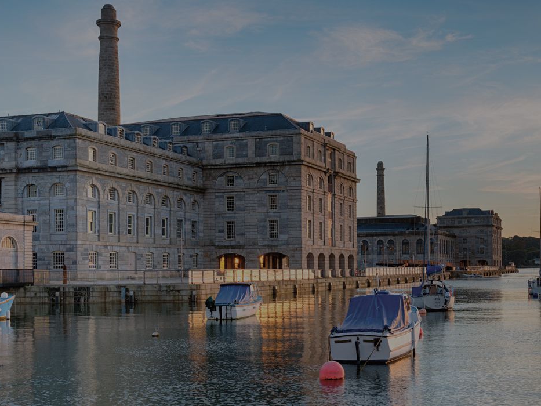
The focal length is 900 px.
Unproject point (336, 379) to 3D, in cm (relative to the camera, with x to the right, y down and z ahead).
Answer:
(197, 529, 2695)

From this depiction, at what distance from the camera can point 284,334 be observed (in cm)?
4197

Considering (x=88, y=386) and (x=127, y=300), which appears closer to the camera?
(x=88, y=386)

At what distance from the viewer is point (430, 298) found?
59.6 metres

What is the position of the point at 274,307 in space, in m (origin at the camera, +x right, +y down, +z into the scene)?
(0.31, 7.44, 64.52)

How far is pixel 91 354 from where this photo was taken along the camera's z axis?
115ft

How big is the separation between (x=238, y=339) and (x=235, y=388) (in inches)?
561

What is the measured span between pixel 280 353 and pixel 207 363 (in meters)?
3.75

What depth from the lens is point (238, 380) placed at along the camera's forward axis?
27.7 metres

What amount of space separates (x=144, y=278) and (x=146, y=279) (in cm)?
685

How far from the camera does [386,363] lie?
1201 inches

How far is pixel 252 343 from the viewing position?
38.6 m

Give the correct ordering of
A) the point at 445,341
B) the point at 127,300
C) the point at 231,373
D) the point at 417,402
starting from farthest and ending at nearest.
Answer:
1. the point at 127,300
2. the point at 445,341
3. the point at 231,373
4. the point at 417,402

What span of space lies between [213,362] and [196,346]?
5317 millimetres

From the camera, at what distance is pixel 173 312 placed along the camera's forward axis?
5709 centimetres

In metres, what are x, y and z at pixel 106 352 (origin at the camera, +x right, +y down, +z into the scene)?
(-6.30, 5.78, 35.55)

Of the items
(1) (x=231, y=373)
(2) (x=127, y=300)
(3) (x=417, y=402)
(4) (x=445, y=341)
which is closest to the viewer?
(3) (x=417, y=402)

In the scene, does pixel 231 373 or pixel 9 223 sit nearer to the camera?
pixel 231 373

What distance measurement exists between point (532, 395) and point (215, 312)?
28426 millimetres

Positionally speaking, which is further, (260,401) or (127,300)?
(127,300)

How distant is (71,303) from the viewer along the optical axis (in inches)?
2653

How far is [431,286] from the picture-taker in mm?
60328

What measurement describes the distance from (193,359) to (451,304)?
33090 millimetres
